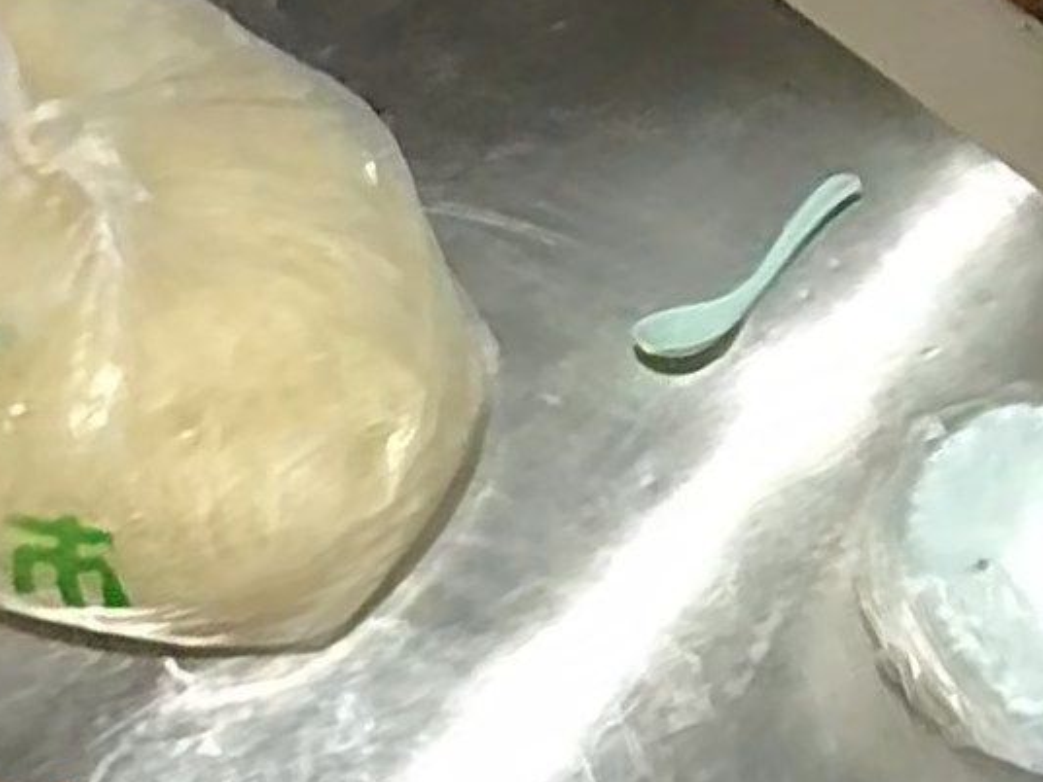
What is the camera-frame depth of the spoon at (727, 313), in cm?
72.5
